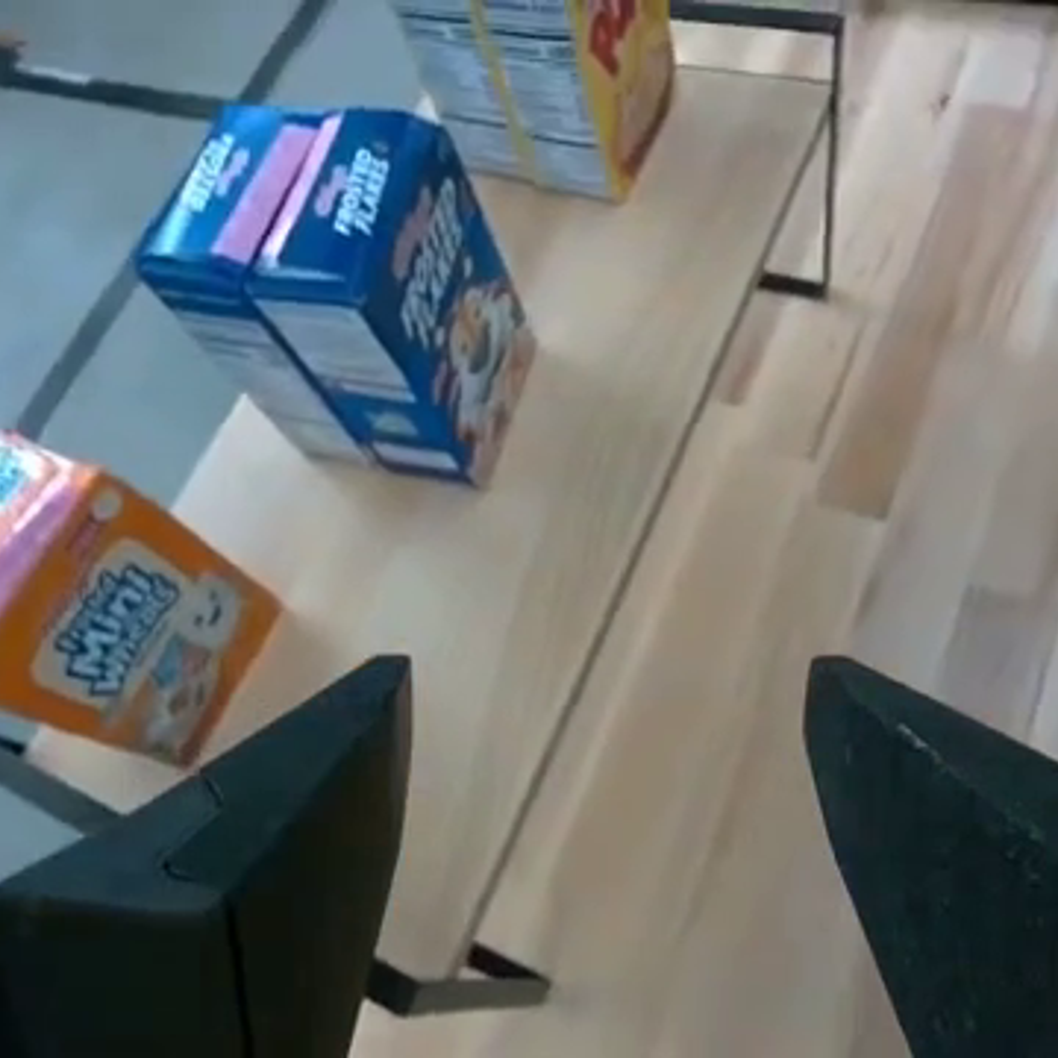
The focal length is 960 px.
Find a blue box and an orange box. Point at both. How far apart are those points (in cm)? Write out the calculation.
Blue box: pixel (351, 280), depth ≈ 27.0 cm
Orange box: pixel (72, 601), depth ≈ 27.3 cm
Offset in the image plane ≈ 12.2 cm
Depth offset = 27.3 - 27.0 = 0.3 cm
Total distance = √(offset in the image plane² + depth offset²) = √(12.2² + 0.3²) = 12.2 cm
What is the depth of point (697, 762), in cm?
45.7
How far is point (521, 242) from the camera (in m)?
0.423
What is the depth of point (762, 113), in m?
0.420
